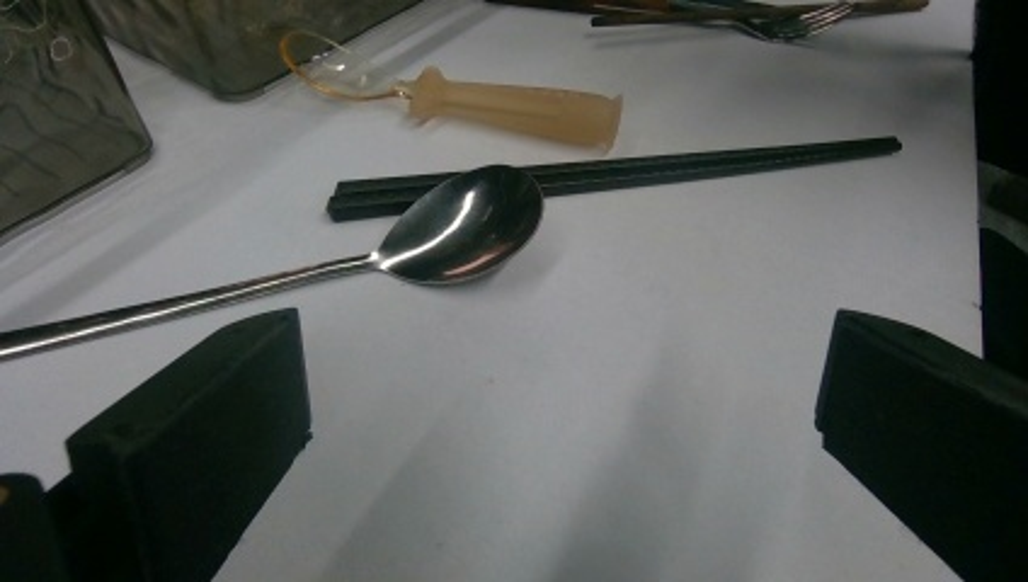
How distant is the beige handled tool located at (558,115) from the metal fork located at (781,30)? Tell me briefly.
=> 6.9 inches or so.
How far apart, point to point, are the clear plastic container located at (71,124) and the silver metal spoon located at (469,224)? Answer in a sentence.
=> I'd say 4.5 inches.
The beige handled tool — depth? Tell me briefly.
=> Close to 7.8 inches.
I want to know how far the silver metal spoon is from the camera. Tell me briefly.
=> Estimated at 6.1 inches.
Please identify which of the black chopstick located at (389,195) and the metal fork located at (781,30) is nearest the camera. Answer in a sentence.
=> The closer one is the black chopstick.
